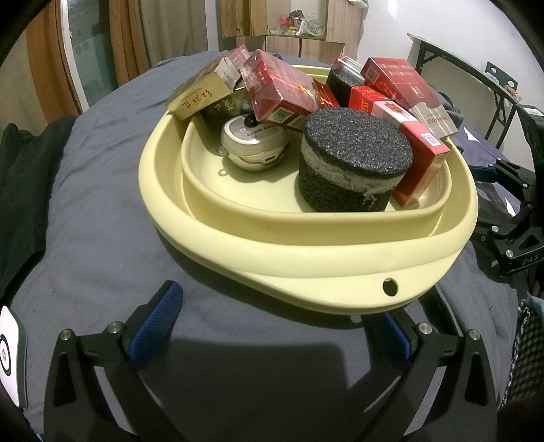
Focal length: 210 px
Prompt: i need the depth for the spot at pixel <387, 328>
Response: 7.5 cm

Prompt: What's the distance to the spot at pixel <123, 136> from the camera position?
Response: 16.7 cm

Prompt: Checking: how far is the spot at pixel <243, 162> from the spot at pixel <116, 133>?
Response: 17.2 cm

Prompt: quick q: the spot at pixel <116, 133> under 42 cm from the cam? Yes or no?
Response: yes

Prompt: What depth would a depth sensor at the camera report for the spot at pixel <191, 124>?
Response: 13.4 cm

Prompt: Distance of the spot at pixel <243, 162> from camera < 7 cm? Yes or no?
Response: no

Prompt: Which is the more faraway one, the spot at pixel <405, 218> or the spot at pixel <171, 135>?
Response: the spot at pixel <171, 135>

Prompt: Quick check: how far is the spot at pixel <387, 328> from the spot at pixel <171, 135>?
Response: 17.6 cm

